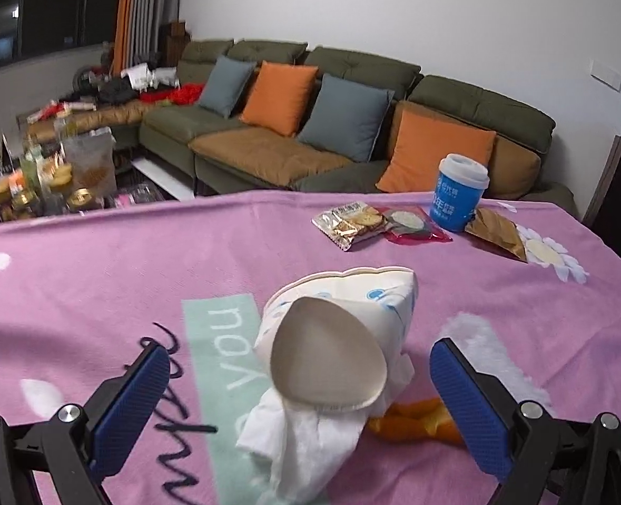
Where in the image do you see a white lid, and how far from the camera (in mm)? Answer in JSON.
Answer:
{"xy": [465, 168], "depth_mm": 304}

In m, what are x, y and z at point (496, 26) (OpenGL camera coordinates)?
(0.933, 1.114, -1.107)

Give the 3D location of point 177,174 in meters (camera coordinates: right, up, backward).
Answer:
(-0.837, 0.494, -1.878)

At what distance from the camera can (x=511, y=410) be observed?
65 millimetres

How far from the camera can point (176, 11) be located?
268.2cm

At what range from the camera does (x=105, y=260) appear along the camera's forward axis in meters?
0.212

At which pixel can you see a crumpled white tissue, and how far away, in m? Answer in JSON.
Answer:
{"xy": [302, 443], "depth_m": 0.115}

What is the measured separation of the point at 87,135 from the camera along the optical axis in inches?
30.16

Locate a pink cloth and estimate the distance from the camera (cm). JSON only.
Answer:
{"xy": [86, 280], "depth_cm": 19.1}

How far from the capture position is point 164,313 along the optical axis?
0.186 metres

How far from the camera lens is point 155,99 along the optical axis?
2.054 meters

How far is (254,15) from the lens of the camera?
81.50 inches

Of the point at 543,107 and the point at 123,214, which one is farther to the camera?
the point at 543,107

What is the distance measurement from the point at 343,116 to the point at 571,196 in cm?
116.5

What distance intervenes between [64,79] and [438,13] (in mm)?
4506

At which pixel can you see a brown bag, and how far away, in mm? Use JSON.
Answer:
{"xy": [496, 238], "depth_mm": 318}

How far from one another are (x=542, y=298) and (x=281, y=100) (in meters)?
1.666

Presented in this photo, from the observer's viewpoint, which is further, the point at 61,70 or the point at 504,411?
the point at 61,70

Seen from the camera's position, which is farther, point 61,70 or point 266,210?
point 61,70

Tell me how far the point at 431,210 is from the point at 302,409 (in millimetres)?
294

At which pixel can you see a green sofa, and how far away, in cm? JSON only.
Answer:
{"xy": [338, 176], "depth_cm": 121.8}

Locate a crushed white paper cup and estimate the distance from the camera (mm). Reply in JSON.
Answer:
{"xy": [333, 327], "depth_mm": 118}

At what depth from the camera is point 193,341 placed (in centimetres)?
17.4
